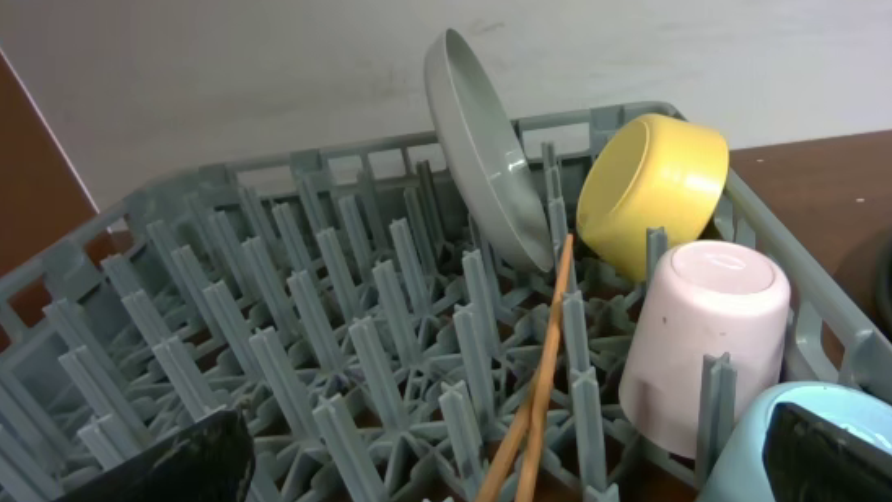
how far do the fingers have to go forward to get to the yellow bowl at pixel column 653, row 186
Round it.
about 0.23 m
In which direction and by how much should the end effector translate sideways to align with the yellow bowl? Round it.
right by 0.08 m
